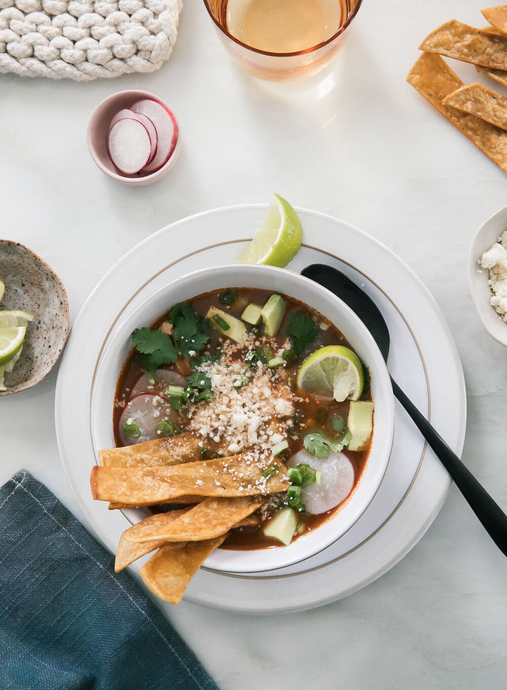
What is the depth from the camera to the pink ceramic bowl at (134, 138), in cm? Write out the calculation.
Opposite edges: (134, 90), (134, 185)
Real span across the line of sight ≈ 6.5 cm
Span in the image = 185 - 90 = 95 px
Focal length ≈ 960 px
Depth = focal length × real span / span in the image = 960 × 6.5 / 95 = 65.7 cm
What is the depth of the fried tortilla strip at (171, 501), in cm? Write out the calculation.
Opposite edges: (108, 505), (205, 498)
Real span across the line of sight ≈ 5.9 cm
Span in the image = √((205 - 108)² + (505 - 498)²) = 97 px
Depth = focal length × real span / span in the image = 960 × 5.9 / 97 = 58.4 cm
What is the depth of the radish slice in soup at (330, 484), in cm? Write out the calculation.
Opposite edges: (287, 464), (352, 464)
Real span across the line of sight ≈ 4.0 cm
Span in the image = 352 - 287 = 65 px
Depth = focal length × real span / span in the image = 960 × 4.0 / 65 = 59.1 cm
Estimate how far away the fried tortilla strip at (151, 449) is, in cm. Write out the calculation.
Opposite edges: (100, 462), (202, 444)
Real span across the line of sight ≈ 6.4 cm
Span in the image = √((202 - 100)² + (462 - 444)²) = 104 px
Depth = focal length × real span / span in the image = 960 × 6.4 / 104 = 59.1 cm
